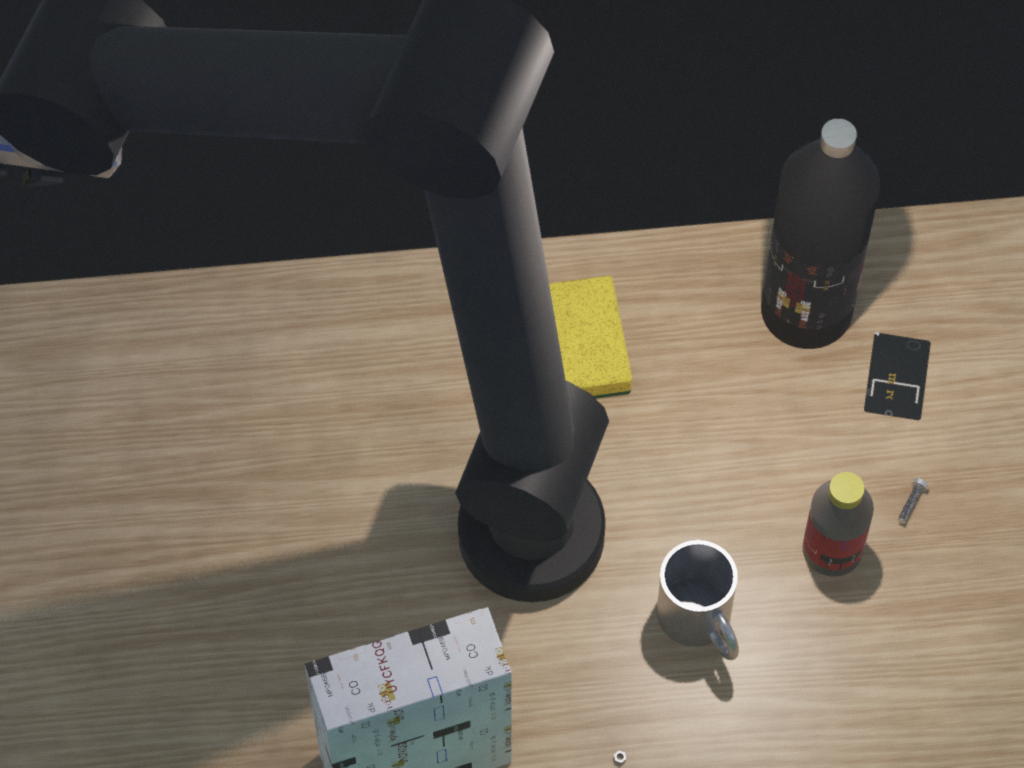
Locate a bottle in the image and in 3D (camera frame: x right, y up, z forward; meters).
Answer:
[838,525], at (0.288, -0.125, 2.588)

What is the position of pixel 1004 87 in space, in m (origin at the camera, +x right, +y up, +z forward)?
(0.635, 0.383, 3.789)

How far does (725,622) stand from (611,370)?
291 mm

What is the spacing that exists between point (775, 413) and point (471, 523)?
31.4 centimetres

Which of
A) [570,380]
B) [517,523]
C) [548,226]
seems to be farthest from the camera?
[548,226]

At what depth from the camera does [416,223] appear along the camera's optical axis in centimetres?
369.5

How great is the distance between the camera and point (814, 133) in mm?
3757

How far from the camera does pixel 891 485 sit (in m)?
2.72

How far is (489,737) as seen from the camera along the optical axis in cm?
251.6

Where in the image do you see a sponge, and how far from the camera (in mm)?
[591,336], 2754 mm

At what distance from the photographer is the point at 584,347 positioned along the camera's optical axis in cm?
274.9

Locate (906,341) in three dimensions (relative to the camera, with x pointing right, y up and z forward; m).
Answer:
(0.374, 0.040, 2.785)

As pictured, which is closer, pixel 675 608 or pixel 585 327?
pixel 675 608

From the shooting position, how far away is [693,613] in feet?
8.45

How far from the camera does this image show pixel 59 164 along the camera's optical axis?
2.23m

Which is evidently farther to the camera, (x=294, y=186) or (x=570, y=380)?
(x=294, y=186)

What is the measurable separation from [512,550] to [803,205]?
0.40m

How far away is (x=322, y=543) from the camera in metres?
2.69

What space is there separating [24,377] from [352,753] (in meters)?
0.56
